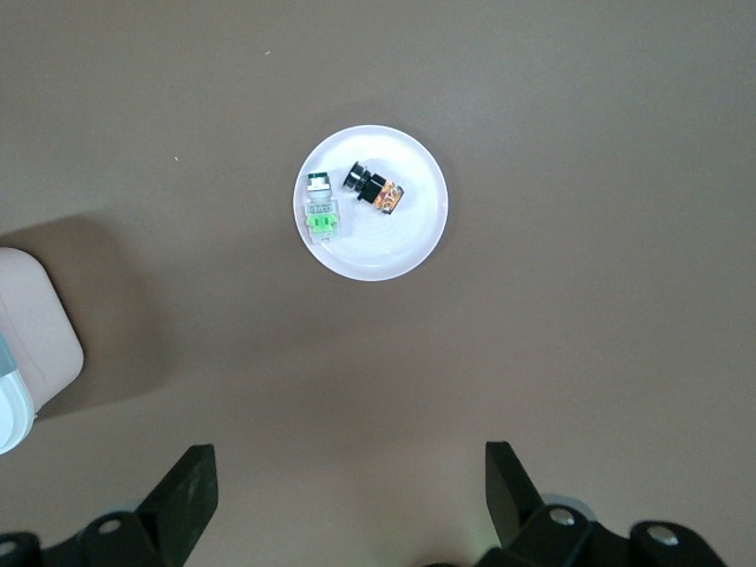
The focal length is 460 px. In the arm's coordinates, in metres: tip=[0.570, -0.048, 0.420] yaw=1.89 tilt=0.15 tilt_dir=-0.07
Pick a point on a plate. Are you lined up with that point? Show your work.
Plate: at (379, 247)
Spot straight below the gripper: (387, 248)
Gap right in the picture ≈ -0.010 m
Gap up in the picture ≈ 0.002 m
Picture right, in the arm's axes = (cos(yaw), sin(yaw)) = (cos(1.89), sin(1.89)) = (-0.314, 0.949)
Picture up, in the arm's axes = (-sin(yaw), cos(yaw)) = (-0.949, -0.314)
Move = gap right × picture right + gap up × picture up = -0.010 × (-0.314, 0.949) + 0.002 × (-0.949, -0.314) = (0.001, -0.010) m
Goal = tip + move = (0.570, -0.048) + (0.001, -0.010) = (0.571, -0.058) m
Distance to move = √(0.001² + (-0.010)²) = 0.010 m
Lined up (within 0.02 m)? 0.010 < 0.02, so yes
